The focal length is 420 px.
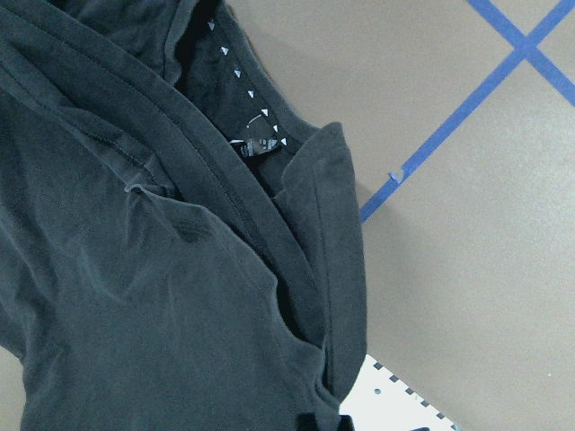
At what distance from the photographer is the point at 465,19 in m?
0.293

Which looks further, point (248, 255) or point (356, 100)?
point (356, 100)

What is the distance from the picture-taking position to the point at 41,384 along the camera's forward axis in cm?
38.8

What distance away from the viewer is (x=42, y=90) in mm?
319

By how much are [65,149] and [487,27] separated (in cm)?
33.9

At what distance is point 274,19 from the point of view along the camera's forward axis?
1.008 ft

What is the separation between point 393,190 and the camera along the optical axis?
334 millimetres

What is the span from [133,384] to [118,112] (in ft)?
0.776

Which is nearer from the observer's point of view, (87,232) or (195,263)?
(195,263)

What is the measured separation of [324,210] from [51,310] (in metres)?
0.301

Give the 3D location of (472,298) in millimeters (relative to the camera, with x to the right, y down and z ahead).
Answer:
(155, 72, 352)

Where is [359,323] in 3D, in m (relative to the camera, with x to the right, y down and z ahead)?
(0.037, 0.056, 0.214)

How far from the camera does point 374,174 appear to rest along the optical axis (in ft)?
1.088

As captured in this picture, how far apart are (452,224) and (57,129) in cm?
33.1

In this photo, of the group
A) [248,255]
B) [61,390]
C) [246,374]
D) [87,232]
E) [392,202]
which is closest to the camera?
[248,255]

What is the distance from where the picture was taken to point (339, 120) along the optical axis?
0.323m

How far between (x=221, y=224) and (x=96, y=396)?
22.2cm

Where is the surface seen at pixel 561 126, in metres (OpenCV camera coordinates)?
(0.202, -0.065, 0.306)

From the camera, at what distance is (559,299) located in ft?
1.126

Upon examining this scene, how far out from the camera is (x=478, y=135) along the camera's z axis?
0.314 meters

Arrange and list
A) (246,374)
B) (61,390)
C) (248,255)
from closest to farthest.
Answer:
(248,255) < (246,374) < (61,390)

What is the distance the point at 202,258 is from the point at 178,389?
12.2cm

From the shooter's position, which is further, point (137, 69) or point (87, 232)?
point (87, 232)
